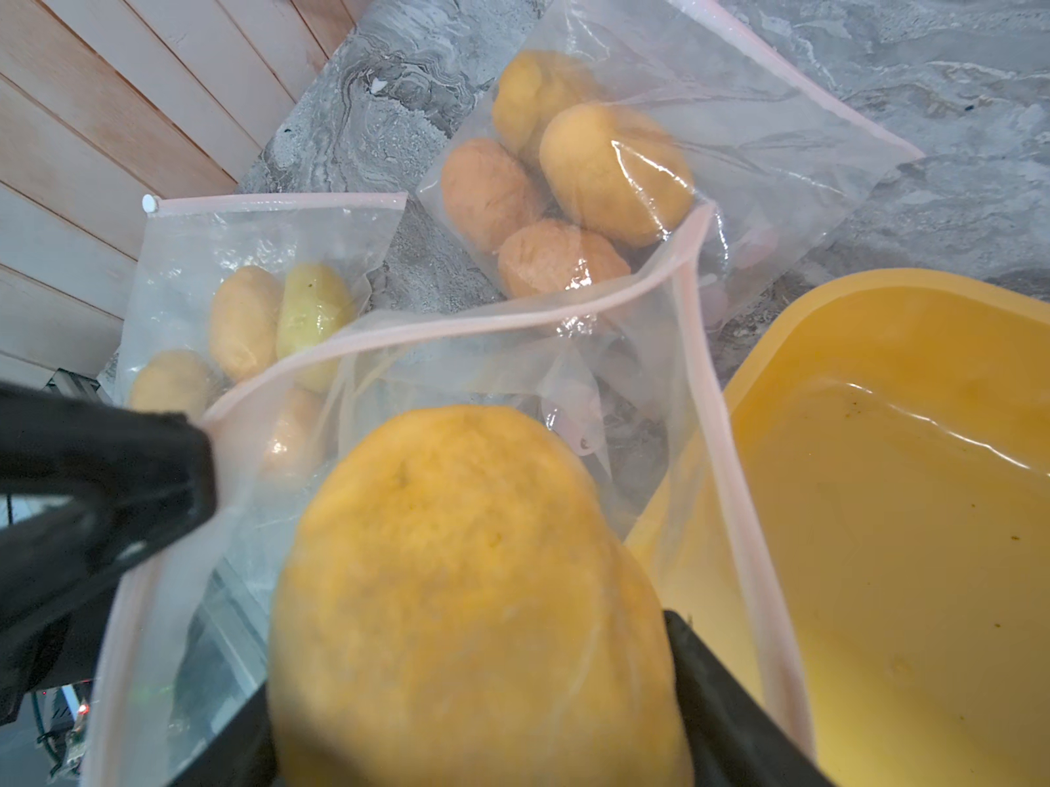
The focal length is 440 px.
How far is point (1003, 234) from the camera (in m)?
0.231
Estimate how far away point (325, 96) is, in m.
0.488
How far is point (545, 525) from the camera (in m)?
0.071
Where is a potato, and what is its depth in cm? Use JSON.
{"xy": [462, 580], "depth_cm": 6.6}
